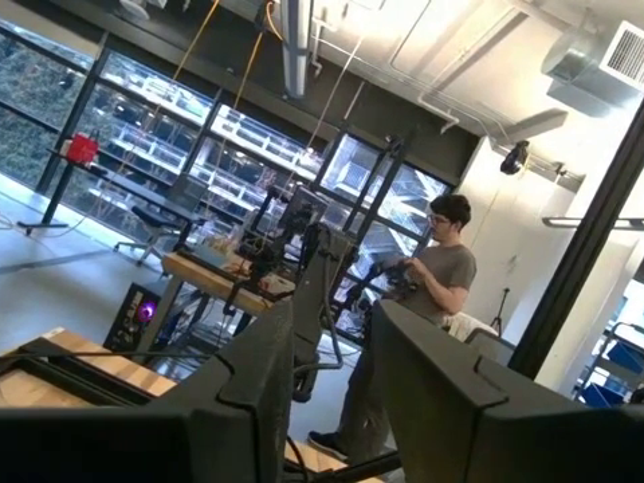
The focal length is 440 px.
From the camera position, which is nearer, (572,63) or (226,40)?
(572,63)

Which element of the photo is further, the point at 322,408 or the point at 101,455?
the point at 322,408

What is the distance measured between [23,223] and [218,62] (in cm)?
245.4

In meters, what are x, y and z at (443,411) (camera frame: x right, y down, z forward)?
(0.019, 0.027, 0.070)

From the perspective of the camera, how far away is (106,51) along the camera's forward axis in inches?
172.16

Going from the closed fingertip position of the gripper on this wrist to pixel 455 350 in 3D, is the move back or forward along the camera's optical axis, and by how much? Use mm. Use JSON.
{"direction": "back", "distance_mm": 31}

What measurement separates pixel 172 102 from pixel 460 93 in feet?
9.453

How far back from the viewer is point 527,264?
437.6 cm

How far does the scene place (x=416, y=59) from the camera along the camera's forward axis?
398.2cm

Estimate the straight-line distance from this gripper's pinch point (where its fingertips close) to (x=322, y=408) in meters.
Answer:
3.170

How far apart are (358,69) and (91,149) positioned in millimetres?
2779

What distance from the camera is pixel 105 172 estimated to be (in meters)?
4.308

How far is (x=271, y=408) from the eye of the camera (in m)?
0.072

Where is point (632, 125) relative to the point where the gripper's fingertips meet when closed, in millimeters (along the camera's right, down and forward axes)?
(469, -198, 575)

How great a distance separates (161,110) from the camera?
14.511 feet

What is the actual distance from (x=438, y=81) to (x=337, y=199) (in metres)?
1.475

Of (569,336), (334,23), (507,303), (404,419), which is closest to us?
(404,419)

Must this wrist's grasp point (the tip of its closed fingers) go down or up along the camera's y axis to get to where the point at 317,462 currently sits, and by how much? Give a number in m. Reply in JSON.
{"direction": "down", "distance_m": 0.394}

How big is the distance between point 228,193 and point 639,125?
408.4 cm

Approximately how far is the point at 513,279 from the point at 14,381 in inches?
174.08

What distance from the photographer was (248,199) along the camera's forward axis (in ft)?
14.760

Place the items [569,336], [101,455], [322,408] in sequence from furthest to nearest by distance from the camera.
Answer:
1. [569,336]
2. [322,408]
3. [101,455]

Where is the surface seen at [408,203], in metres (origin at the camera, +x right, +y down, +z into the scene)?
(0.935, -0.416, 4.801)

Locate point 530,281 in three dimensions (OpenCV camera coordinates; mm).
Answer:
(2040, 389, 4352)

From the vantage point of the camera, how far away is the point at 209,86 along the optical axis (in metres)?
4.475

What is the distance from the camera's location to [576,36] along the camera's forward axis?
2.583 m

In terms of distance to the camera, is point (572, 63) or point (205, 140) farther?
point (205, 140)
